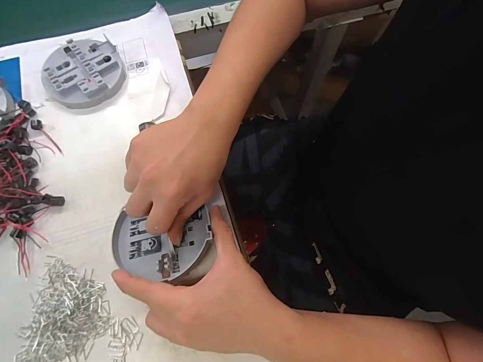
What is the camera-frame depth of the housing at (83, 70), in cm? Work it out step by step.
Opposite edges: (41, 74), (126, 74)
Actual span across the line of sight ~ 11.7 cm
Span in pixels = 126 - 41 = 85 px
Focal length ~ 270 px
Distance from the camera = focal length * actual span / span in pixels = 270 * 11.7 / 85 = 37.2 cm
